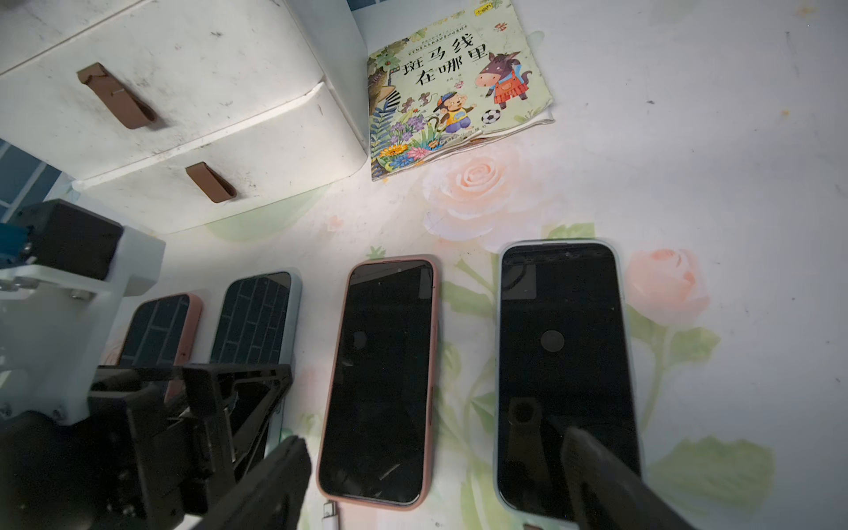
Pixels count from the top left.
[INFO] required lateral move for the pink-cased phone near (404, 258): left
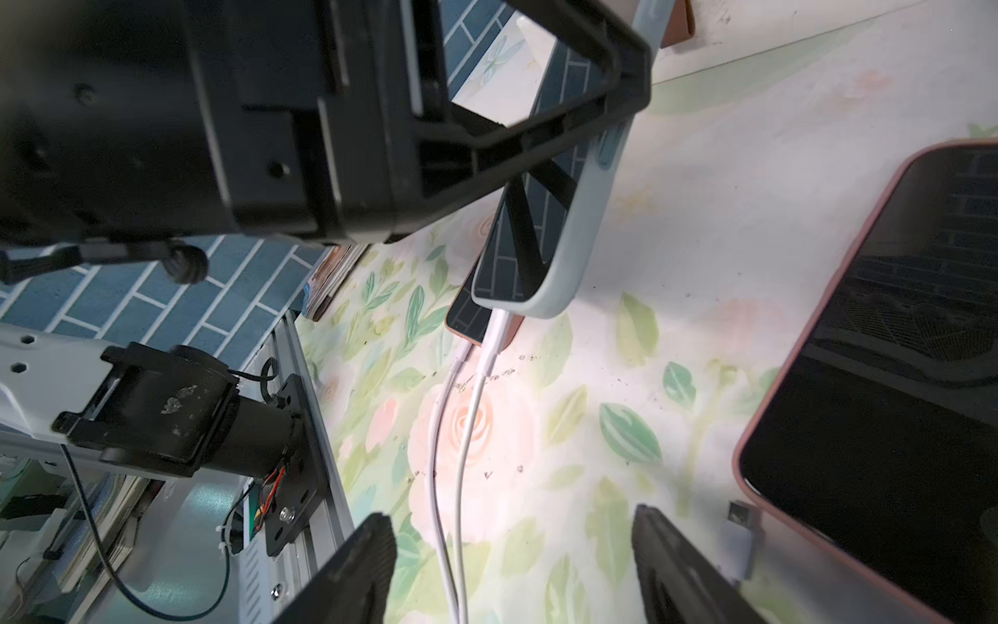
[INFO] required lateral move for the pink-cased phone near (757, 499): right
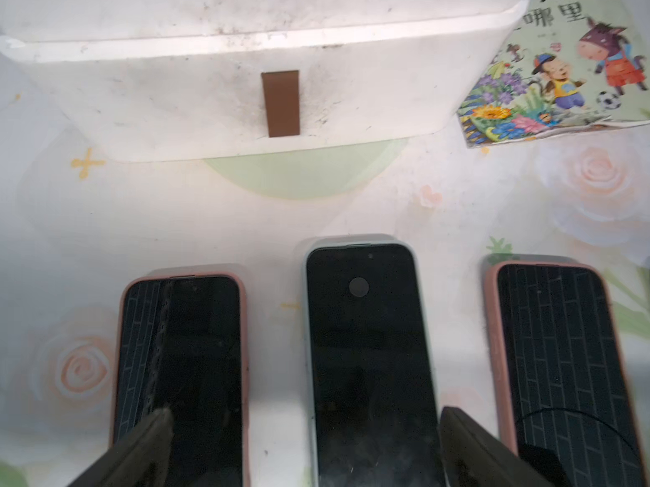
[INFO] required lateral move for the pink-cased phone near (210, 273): left
